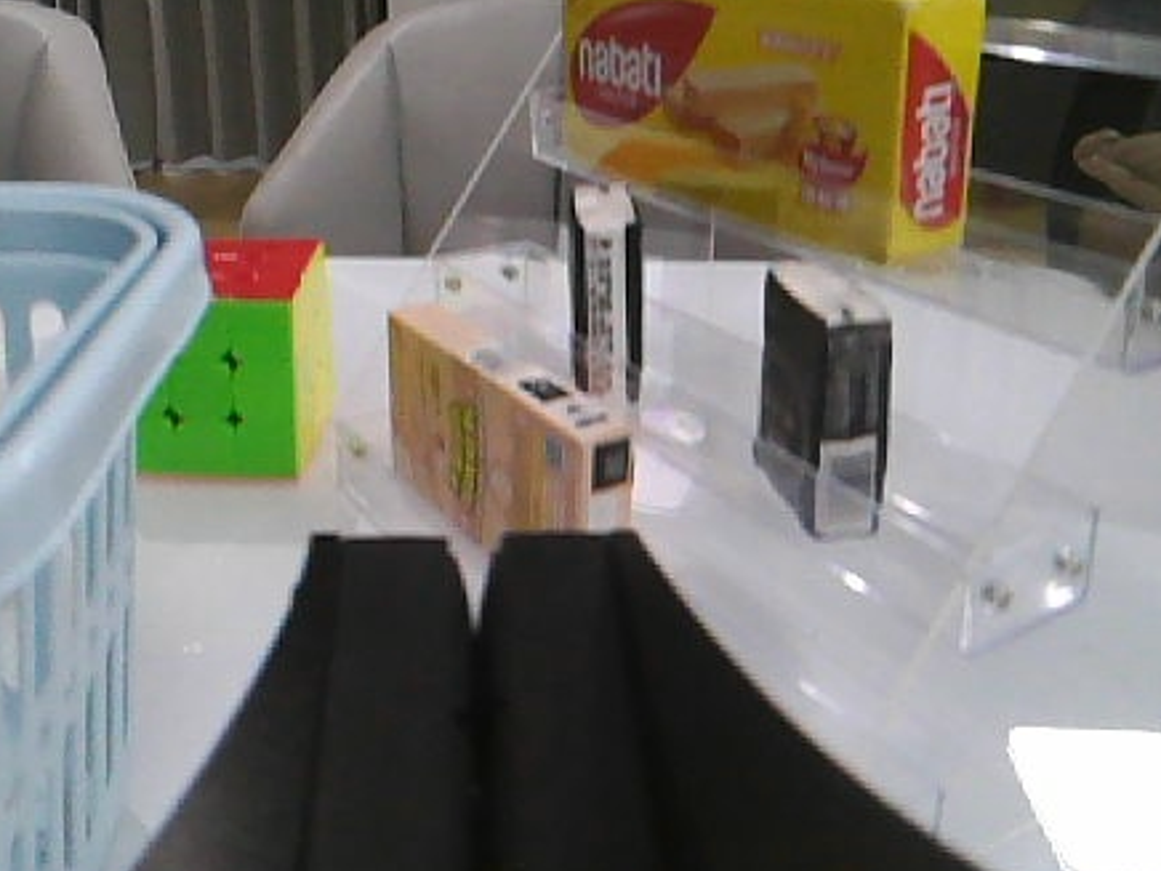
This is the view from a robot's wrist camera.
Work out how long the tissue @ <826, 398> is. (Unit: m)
Roughly 0.086 meters

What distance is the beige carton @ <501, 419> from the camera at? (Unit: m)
Roughly 0.512 meters

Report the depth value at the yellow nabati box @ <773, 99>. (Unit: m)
Roughly 0.479 meters

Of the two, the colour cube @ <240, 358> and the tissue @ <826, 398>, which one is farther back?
The colour cube

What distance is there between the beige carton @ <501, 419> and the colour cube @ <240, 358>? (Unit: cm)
Roughly 14.8 centimeters

